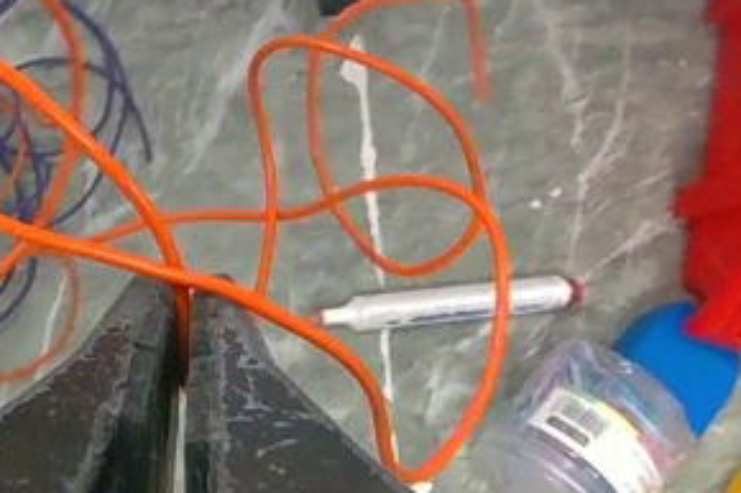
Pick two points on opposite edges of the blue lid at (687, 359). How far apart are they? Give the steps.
Actual size ≈ 4.4 cm
Opposite edges: (644, 315), (725, 399)
Apparent size = √((725 − 644)² + (399 − 315)²) = 117 px
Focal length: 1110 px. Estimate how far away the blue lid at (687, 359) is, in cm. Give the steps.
Distance = focal length × actual size ÷ apparent size = 1110 × 4.4 ÷ 117 = 41.7 cm
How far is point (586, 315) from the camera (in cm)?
44.1
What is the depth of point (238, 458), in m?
0.083
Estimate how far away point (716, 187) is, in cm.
43.0
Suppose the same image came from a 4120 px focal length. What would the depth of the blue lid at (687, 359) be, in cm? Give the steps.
Distance = focal length × actual size ÷ apparent size = 4120 × 4.4 ÷ 117 = 154.9 cm
